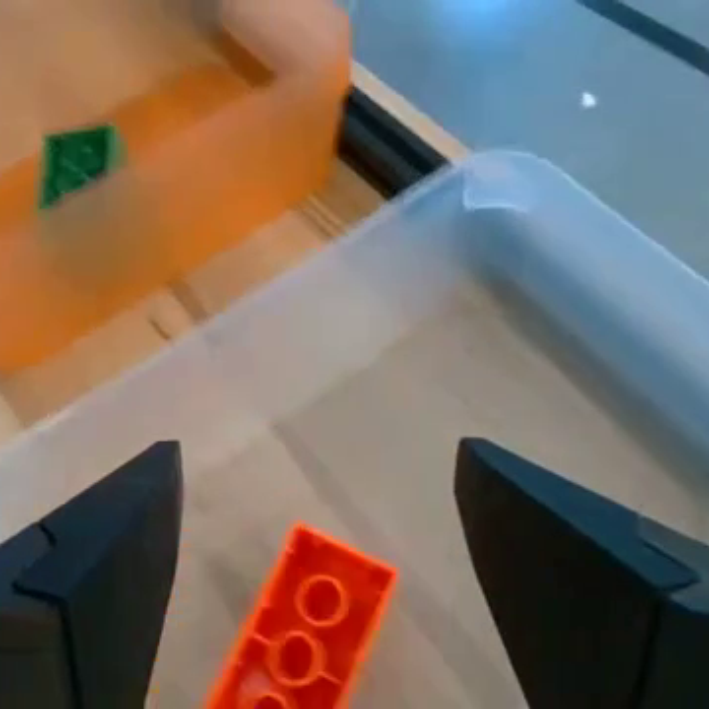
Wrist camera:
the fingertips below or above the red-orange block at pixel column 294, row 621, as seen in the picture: above
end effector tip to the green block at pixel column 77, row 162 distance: 0.21 meters
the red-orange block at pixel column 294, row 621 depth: 0.17 meters
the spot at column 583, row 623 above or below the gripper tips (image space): below
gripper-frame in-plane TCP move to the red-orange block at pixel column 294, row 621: left 0.00 meters and down 0.07 meters
